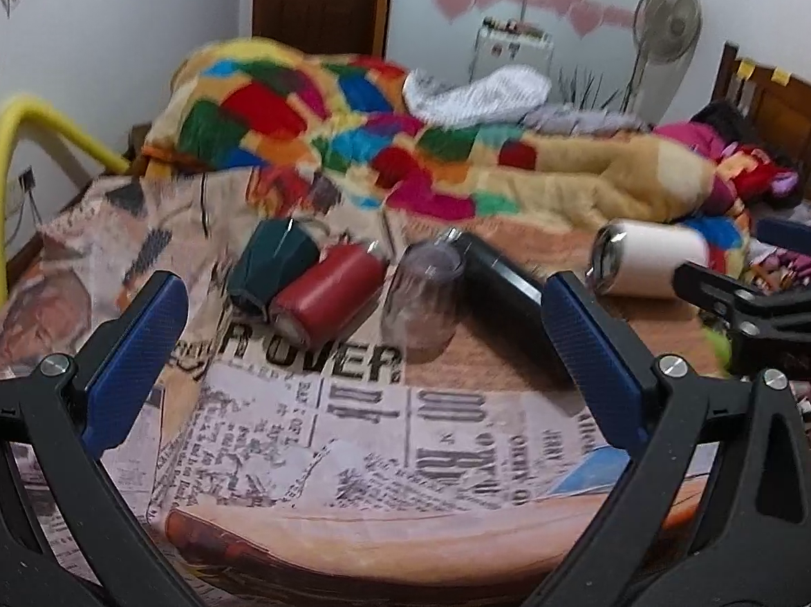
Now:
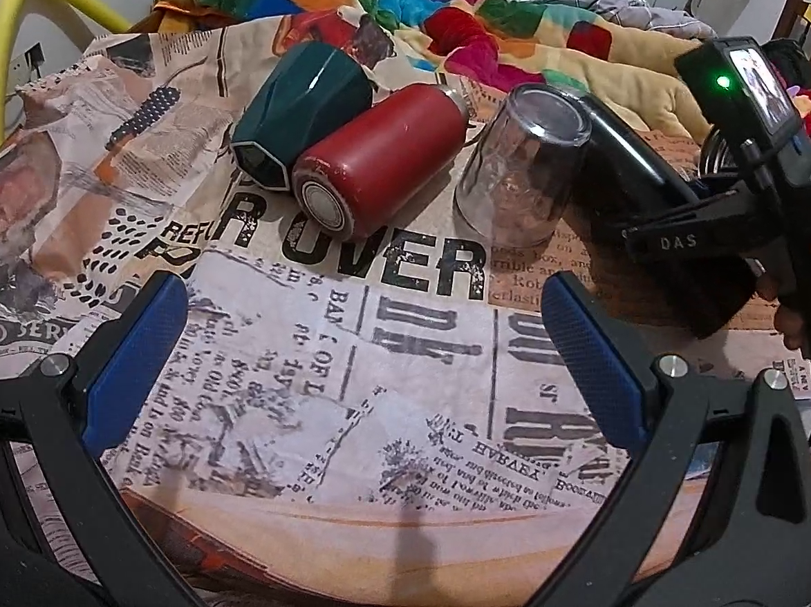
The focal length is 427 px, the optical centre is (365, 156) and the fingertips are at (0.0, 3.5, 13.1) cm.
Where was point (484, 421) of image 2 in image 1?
[402, 457]
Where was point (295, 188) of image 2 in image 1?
[271, 319]
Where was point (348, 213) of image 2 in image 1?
[306, 334]
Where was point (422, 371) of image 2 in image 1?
[360, 428]
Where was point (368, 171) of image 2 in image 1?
[317, 307]
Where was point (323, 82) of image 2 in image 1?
[285, 246]
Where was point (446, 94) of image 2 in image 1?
[369, 250]
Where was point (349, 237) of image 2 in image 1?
[308, 348]
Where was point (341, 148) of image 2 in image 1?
[299, 292]
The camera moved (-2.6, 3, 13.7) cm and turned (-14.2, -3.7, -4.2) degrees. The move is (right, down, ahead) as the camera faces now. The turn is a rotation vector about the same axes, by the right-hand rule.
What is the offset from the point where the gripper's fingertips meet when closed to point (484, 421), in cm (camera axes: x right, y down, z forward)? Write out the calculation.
In image 1: (402, 457)
Lens distortion: too large to triangulate
Depth by eye ~ 17.5 cm
Right of the camera ~ 5.9 cm
Down from the camera ~ 13.1 cm
Offset = (right, down, depth) - fingertips = (5.9, 13.1, 17.5) - (0.0, 3.5, 13.1) = (5.9, 9.6, 4.4) cm
Would the fingertips close on that exact spot? no
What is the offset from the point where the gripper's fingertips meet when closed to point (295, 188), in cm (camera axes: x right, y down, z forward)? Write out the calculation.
In image 1: (271, 319)
Lens distortion: too large to triangulate
Depth by eye ~ 24.5 cm
Right of the camera = (x - centre x) * depth / focal length = (295 - 365) * 24.5 / 427 = -4.0 cm
Down from the camera = (y - centre y) * depth / focal length = (188 - 156) * 24.5 / 427 = 1.8 cm
Offset = (right, down, depth) - fingertips = (-4.0, 1.8, 24.5) - (0.0, 3.5, 13.1) = (-4.0, -1.7, 11.4) cm
Would the fingertips close on that exact spot? no
